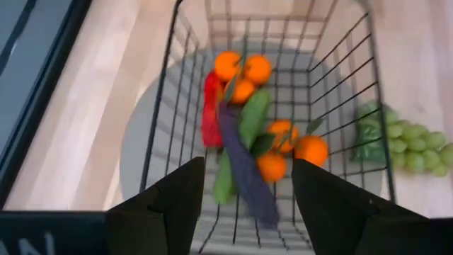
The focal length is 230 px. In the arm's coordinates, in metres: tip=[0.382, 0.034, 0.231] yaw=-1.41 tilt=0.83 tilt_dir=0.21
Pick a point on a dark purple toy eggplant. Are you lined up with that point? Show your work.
Dark purple toy eggplant: pixel (252, 186)
Going straight down, the gripper lands at: (245, 220)
Error right in the picture ~ 0.008 m
Error up in the picture ~ 0.031 m
Picture right, in the arm's axes = (cos(yaw), sin(yaw)) = (cos(-1.41), sin(-1.41)) = (0.160, -0.987)
Picture up, in the arm's axes = (-sin(yaw), cos(yaw)) = (0.987, 0.160)
Move = error right * picture right + error up * picture up = 0.008 * (0.160, -0.987) + 0.031 * (0.987, 0.160) = (0.032, -0.003) m
Goal = tip + move = (0.382, 0.034) + (0.032, -0.003) = (0.414, 0.031) m
Length of the move = sqrt(0.032**2 + (-0.003)**2) = 0.032 m
Lined up (within 0.02 m)? 0.032 >= 0.02, so no
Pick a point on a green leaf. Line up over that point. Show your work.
Green leaf: pixel (262, 147)
Going straight down, the gripper lands at: (245, 220)
Error right in the picture ~ 0.024 m
Error up in the picture ~ 0.083 m
Picture right, in the arm's axes = (cos(yaw), sin(yaw)) = (cos(-1.41), sin(-1.41)) = (0.160, -0.987)
Picture up, in the arm's axes = (-sin(yaw), cos(yaw)) = (0.987, 0.160)
Move = error right * picture right + error up * picture up = 0.024 * (0.160, -0.987) + 0.083 * (0.987, 0.160) = (0.086, -0.010) m
Goal = tip + move = (0.382, 0.034) + (0.086, -0.010) = (0.468, 0.024) m
Length of the move = sqrt(0.086**2 + (-0.010)**2) = 0.087 m
Lined up before moving (within 0.02 m)? 0.087 >= 0.02, so no
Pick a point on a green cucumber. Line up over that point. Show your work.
Green cucumber: pixel (253, 113)
Going straight down, the gripper lands at: (245, 220)
Error right in the picture ~ 0.014 m
Error up in the picture ~ 0.129 m
Picture right, in the arm's axes = (cos(yaw), sin(yaw)) = (cos(-1.41), sin(-1.41)) = (0.160, -0.987)
Picture up, in the arm's axes = (-sin(yaw), cos(yaw)) = (0.987, 0.160)
Move = error right * picture right + error up * picture up = 0.014 * (0.160, -0.987) + 0.129 * (0.987, 0.160) = (0.130, 0.007) m
Goal = tip + move = (0.382, 0.034) + (0.130, 0.007) = (0.512, 0.041) m
Length of the move = sqrt(0.130**2 + 0.007**2) = 0.130 m
Lined up before moving (within 0.02 m)? 0.130 >= 0.02, so no
